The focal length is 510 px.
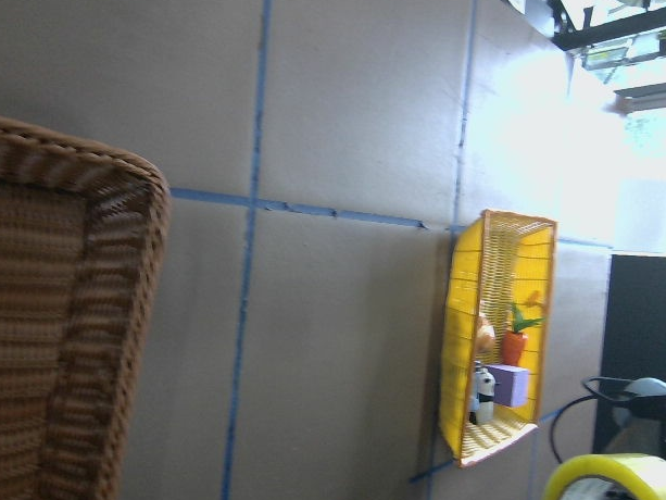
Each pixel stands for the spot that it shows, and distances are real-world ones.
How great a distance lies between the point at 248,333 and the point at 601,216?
1108 mm

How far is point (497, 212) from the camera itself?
77.3 centimetres

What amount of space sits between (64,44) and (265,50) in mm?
203

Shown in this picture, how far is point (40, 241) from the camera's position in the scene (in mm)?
392

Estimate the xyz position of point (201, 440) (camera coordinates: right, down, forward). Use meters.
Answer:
(-0.133, 0.193, 0.509)

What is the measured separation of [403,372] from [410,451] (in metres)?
0.13

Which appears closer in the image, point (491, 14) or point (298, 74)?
point (298, 74)

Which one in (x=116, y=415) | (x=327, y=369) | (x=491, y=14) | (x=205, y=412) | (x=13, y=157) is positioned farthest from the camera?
(x=491, y=14)

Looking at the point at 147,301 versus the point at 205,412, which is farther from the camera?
the point at 205,412

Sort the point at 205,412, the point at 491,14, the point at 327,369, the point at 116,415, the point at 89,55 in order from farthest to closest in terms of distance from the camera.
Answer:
1. the point at 491,14
2. the point at 327,369
3. the point at 205,412
4. the point at 89,55
5. the point at 116,415

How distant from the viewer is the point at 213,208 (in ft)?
1.66

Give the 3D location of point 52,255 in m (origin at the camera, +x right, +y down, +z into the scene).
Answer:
(-0.220, 0.005, 0.399)

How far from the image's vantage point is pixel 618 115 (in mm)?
1358

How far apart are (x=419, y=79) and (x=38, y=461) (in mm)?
642

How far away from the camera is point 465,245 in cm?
78.1

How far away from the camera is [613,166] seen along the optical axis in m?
1.35

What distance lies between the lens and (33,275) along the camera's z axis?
38.9 cm

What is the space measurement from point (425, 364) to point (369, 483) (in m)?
0.19

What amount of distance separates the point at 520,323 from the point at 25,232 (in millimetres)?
804

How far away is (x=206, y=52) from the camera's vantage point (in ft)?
1.62

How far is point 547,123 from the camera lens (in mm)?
1041

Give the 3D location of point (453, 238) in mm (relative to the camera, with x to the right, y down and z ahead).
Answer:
(196, -18, 819)

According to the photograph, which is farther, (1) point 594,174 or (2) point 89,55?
(1) point 594,174
